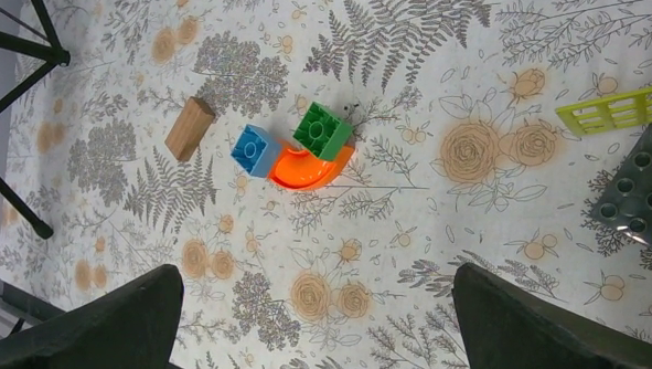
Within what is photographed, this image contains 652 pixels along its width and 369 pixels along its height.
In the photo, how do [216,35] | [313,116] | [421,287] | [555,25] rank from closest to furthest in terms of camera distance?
[555,25] → [421,287] → [313,116] → [216,35]

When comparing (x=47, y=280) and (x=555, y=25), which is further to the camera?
(x=47, y=280)

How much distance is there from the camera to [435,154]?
1.124ft

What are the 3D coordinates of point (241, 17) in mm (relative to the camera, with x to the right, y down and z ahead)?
(-82, -160, 466)

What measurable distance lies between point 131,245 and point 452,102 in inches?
15.41

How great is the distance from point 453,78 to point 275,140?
14.9cm

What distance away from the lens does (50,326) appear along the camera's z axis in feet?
0.299

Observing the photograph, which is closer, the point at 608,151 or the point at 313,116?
the point at 608,151

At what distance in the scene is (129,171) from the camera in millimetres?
553

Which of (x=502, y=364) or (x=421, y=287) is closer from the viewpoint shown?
(x=502, y=364)

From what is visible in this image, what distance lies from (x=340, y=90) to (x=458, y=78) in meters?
0.098

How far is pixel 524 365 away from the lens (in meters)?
0.095

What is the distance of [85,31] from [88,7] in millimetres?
31

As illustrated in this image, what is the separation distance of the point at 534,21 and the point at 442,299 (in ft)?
0.633

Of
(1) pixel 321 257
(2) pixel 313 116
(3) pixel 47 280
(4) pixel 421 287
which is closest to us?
(4) pixel 421 287

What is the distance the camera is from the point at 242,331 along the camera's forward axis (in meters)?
0.433

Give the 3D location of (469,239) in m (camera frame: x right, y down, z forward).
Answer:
(0.097, 0.037, 0.324)

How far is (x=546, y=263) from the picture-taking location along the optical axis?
295 mm

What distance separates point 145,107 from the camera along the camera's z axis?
0.544 m

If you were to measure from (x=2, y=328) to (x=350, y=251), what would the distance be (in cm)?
64.8

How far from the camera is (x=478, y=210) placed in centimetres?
32.1

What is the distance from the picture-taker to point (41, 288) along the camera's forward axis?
0.654 metres

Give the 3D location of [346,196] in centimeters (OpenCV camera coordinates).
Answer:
(1.7, 1.0, 38.2)
